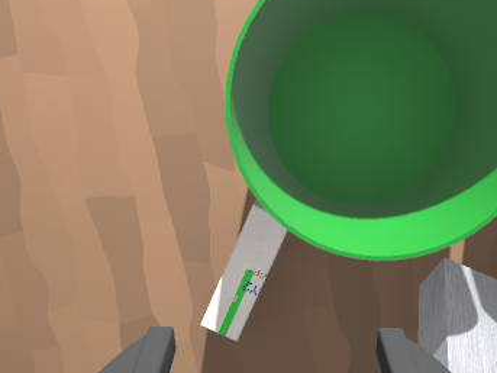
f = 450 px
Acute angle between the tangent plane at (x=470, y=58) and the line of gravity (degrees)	8
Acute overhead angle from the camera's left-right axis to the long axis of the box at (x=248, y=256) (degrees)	67
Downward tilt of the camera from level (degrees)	80
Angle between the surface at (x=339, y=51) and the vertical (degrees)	90
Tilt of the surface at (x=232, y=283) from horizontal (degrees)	0
